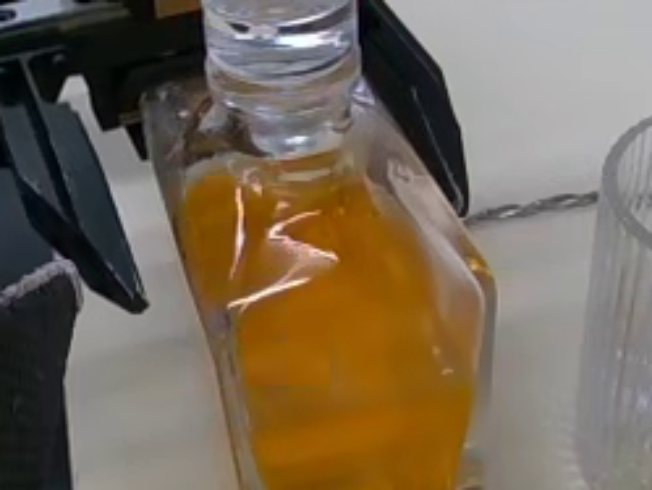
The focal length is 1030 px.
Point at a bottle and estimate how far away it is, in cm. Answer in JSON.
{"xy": [339, 276], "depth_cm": 18.1}
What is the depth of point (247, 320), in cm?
17.9
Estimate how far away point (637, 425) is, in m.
0.24
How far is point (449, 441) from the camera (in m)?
0.20
